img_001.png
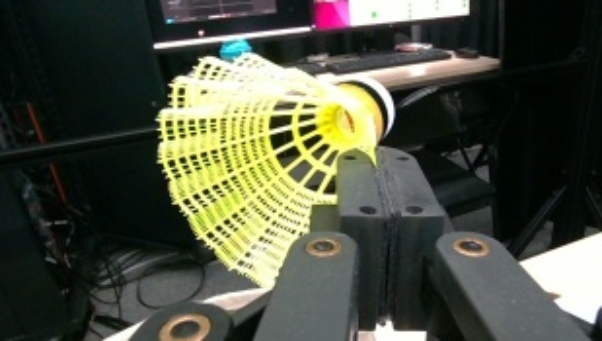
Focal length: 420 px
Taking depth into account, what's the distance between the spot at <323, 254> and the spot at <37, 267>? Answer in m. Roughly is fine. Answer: Straight line: 1.6 meters.
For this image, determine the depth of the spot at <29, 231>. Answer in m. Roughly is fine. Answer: 1.3 meters from the camera.
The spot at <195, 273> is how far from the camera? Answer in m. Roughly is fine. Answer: Looks like 1.8 meters.
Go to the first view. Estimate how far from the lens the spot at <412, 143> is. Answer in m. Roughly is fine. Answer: I'd estimate 1.1 meters.
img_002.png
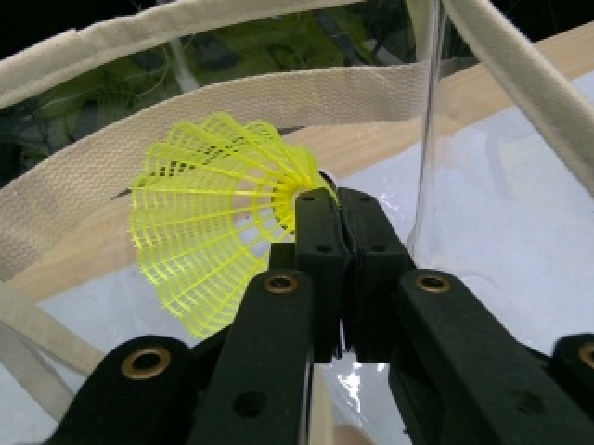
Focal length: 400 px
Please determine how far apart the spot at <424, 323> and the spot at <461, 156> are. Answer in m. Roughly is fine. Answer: They're about 0.3 meters apart.
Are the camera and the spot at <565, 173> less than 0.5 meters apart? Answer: yes
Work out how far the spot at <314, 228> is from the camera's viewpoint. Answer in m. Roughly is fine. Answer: Looks like 0.1 meters.
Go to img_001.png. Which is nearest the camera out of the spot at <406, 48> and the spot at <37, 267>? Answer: The spot at <37, 267>.
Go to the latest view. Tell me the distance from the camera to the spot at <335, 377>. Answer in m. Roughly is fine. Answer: Somewhere near 0.2 meters.
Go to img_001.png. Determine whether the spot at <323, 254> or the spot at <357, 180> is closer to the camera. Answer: The spot at <323, 254> is the nearer one.
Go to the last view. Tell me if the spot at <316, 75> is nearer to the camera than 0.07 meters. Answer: no
